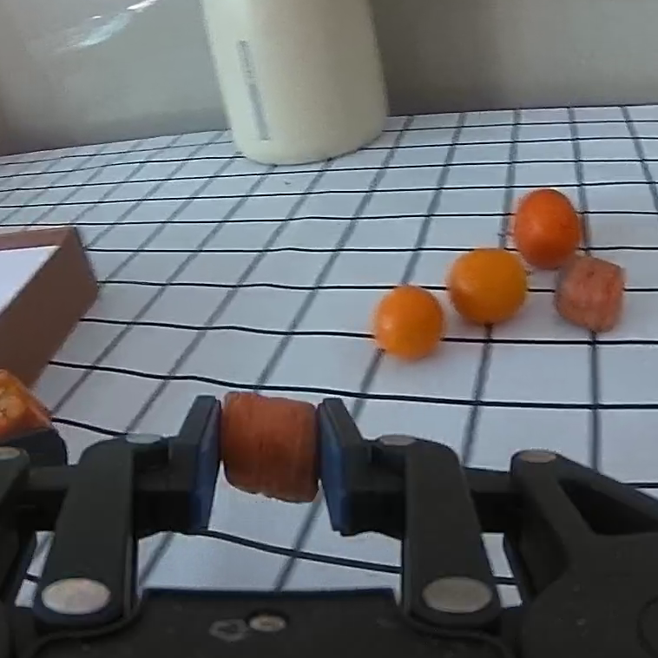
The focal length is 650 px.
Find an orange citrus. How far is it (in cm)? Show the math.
Pixel: (407, 321)
Edges: (402, 357), (414, 285)
Size in the image = √((414 - 402)² + (357 - 285)²) = 73 px
Actual size ≈ 3.0 cm
Distance from the camera = focal length · actual size / size in the image = 650 · 3.0 / 73 = 26.7 cm
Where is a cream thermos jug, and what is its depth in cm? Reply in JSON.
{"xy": [286, 11], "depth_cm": 45.2}
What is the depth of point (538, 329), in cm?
27.0
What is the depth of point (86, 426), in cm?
28.1
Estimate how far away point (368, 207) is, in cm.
41.6
